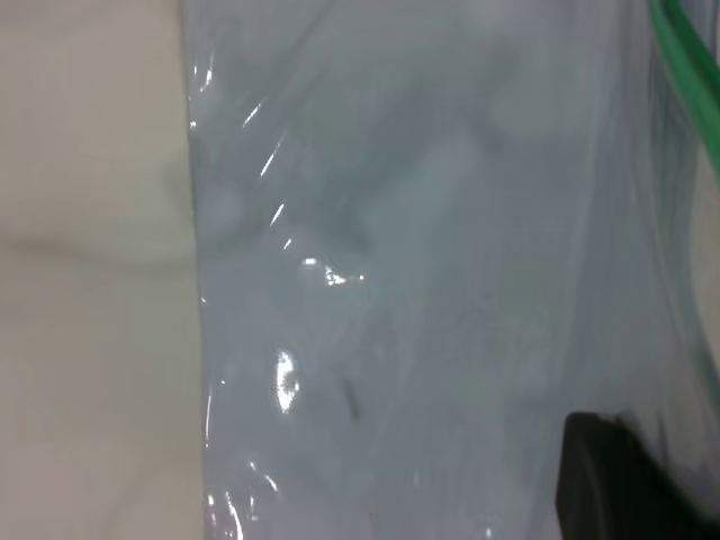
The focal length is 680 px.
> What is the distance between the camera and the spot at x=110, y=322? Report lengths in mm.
274
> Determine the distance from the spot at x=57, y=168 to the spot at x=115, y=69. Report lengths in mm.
50
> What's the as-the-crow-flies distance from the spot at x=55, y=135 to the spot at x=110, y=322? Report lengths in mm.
89
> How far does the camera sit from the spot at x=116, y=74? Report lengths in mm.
299
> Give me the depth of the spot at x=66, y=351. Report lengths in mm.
275
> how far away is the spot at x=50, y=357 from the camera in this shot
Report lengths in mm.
275
